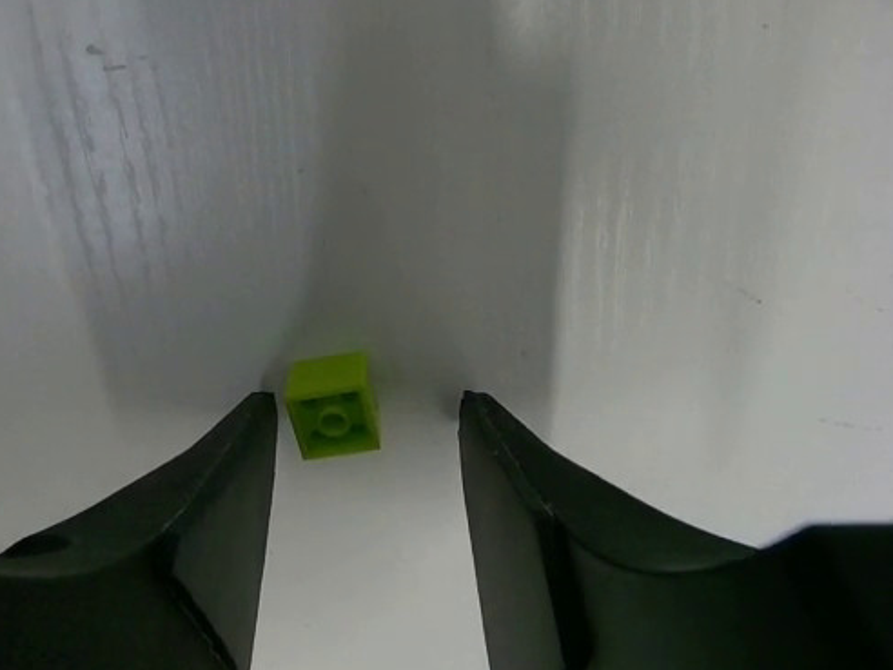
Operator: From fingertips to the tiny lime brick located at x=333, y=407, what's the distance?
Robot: 1.3 cm
